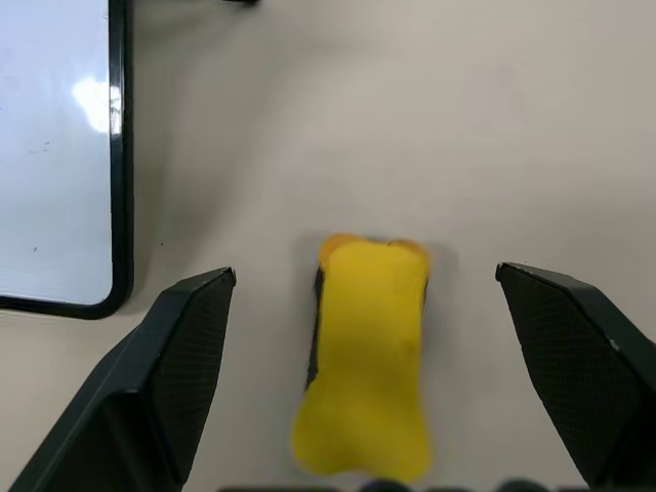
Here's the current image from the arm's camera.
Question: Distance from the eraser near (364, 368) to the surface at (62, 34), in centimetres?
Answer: roughly 14.1 centimetres

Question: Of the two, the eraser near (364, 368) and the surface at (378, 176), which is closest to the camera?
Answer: The eraser near (364, 368) is in front.

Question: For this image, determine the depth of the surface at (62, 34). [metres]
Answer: Somewhere near 0.125 metres.

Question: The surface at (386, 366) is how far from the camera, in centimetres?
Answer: 12.7 centimetres from the camera.

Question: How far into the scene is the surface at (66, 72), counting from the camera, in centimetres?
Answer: Around 12.7 centimetres.

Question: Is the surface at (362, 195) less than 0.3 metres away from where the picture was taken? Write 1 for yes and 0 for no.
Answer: 1

